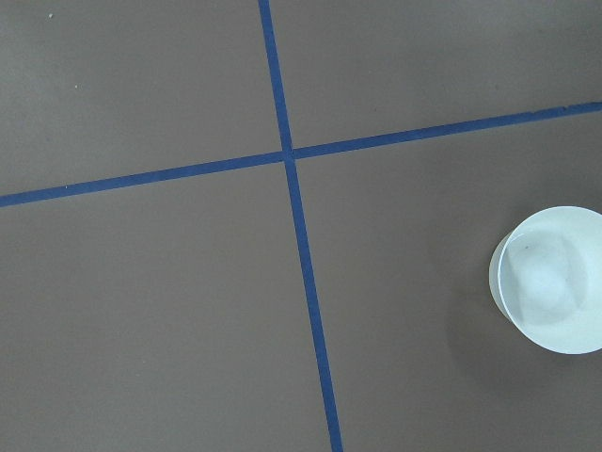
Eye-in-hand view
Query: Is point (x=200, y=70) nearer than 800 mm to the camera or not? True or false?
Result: True
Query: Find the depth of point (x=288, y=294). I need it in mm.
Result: 387 mm
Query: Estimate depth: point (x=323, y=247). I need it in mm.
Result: 391 mm
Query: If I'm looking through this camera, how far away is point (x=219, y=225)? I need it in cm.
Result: 39 cm
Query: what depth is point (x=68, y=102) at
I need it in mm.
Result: 397 mm
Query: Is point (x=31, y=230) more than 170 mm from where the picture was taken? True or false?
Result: True
